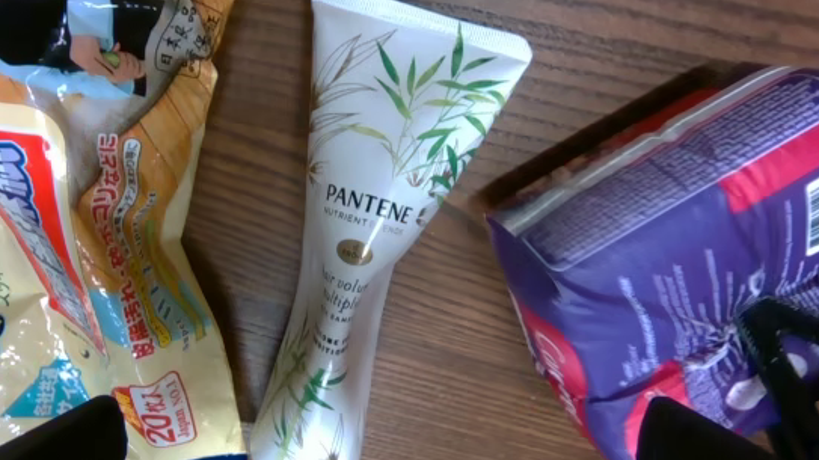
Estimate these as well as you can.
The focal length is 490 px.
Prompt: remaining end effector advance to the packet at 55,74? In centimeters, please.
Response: 7.2 cm ahead.

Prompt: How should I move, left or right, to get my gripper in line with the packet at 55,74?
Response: Looks like left.

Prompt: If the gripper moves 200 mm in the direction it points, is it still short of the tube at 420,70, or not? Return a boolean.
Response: false

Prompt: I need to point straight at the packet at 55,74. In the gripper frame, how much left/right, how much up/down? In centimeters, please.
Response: Shift 8.8 cm to the left and 5.7 cm up.

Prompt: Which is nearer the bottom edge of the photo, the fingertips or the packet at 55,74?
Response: The fingertips are closer to the bottom edge than the packet at 55,74.

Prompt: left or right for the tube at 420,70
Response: The answer is right.

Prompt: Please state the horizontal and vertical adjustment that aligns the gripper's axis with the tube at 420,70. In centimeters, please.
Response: The sideways and vertical offset from the gripper's axis to the tube at 420,70 is 1.6 cm to the right and 5.5 cm up.

